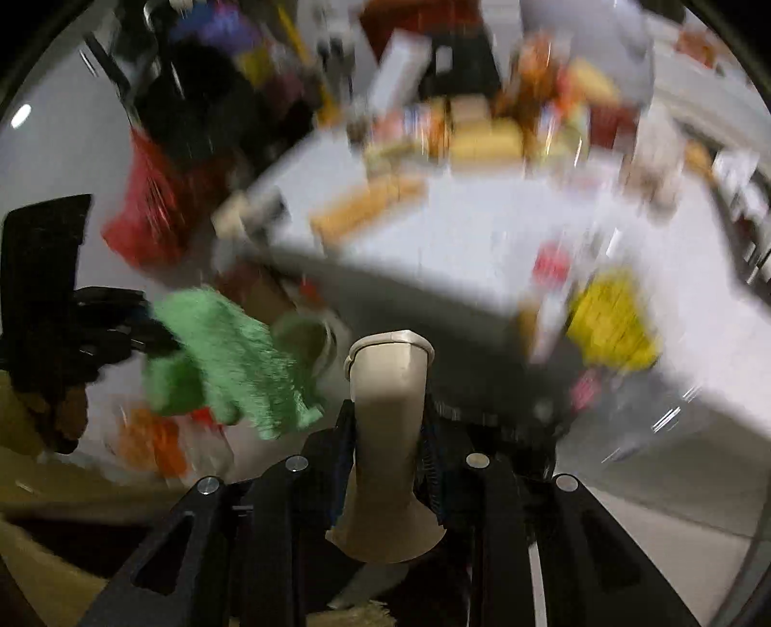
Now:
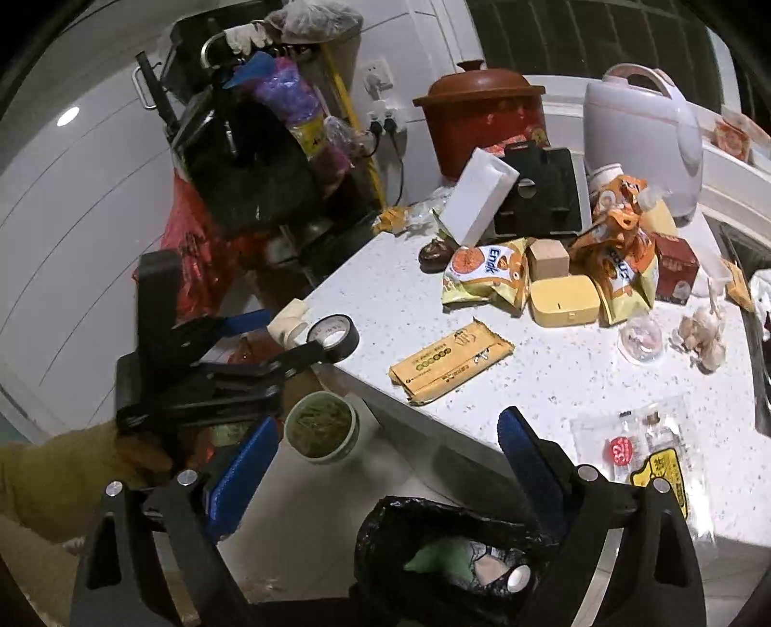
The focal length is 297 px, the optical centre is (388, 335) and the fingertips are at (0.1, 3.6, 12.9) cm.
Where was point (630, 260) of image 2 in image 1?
[552, 103]
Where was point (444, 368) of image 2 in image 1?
[358, 210]
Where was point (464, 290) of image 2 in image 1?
[385, 154]
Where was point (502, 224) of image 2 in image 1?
[426, 93]
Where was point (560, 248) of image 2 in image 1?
[479, 100]
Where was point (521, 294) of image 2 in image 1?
[440, 144]
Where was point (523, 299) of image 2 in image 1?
[442, 148]
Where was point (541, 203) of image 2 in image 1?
[463, 71]
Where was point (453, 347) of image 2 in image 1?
[368, 192]
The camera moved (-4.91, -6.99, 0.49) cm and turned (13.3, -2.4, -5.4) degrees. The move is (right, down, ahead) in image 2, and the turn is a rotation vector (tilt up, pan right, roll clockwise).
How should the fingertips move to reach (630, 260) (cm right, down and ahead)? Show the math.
In image 1: (552, 103)
Lens distortion: too large to triangulate
Estimated depth: about 19.0 cm
Right of the camera: about 21.3 cm
Down from the camera: about -6.6 cm
Offset = (right, down, depth) - fingertips = (21.3, -6.6, 19.0) - (0.1, 3.6, 12.9) = (21.2, -10.2, 6.1) cm
Would the fingertips close on that exact spot? no
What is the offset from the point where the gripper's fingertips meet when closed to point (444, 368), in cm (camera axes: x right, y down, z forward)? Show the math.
In image 1: (358, 210)
Lens distortion: too large to triangulate
Estimated depth: about 21.4 cm
Right of the camera = (x - centre x) * depth / focal length = (444 - 388) * 21.4 / 297 = 4.0 cm
Down from the camera = (y - centre y) * depth / focal length = (368 - 335) * 21.4 / 297 = 2.4 cm
Offset = (right, down, depth) - fingertips = (4.0, 2.4, 21.4) - (0.1, 3.6, 12.9) = (3.9, -1.2, 8.5) cm
Would the fingertips close on that exact spot? no
